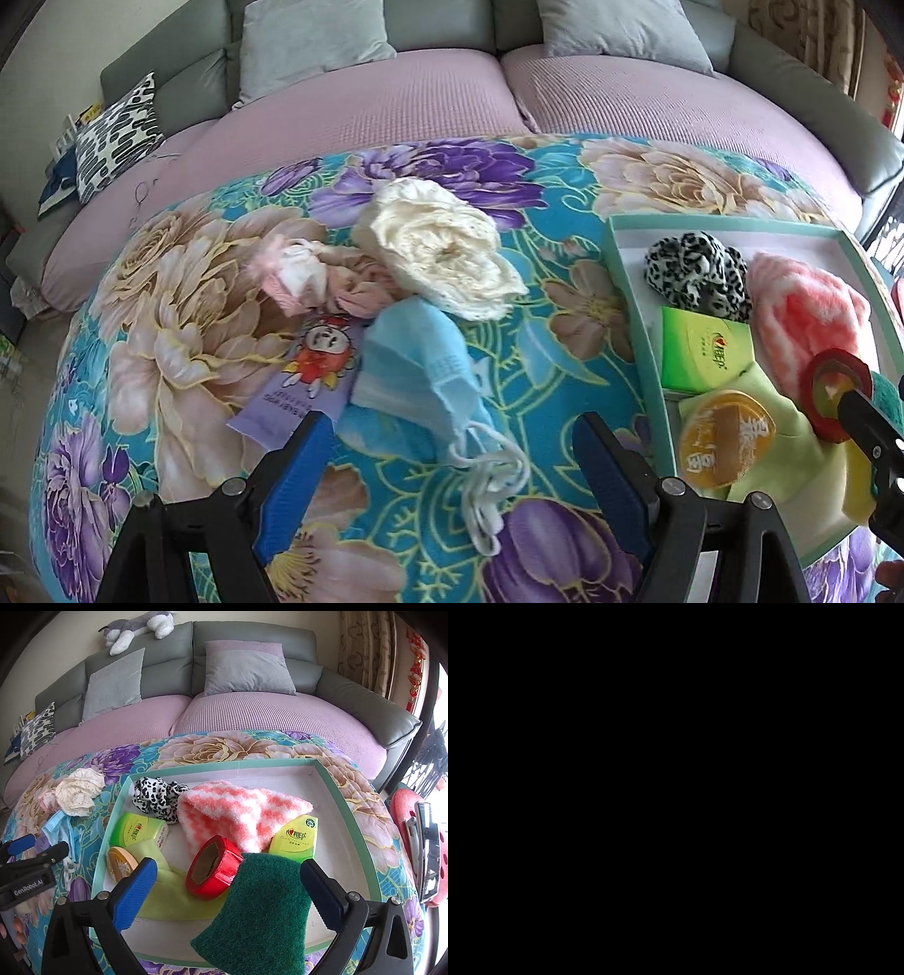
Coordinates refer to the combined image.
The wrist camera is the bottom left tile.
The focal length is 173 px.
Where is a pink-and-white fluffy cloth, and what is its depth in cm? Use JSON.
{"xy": [241, 810], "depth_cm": 14.7}
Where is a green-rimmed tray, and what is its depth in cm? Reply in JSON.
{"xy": [344, 811], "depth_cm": 17.9}
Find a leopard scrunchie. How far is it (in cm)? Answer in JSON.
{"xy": [157, 796], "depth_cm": 19.4}
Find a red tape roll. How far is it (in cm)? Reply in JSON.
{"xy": [214, 868], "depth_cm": 11.8}
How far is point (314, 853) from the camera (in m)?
0.148
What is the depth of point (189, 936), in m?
0.128
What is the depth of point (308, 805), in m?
0.169
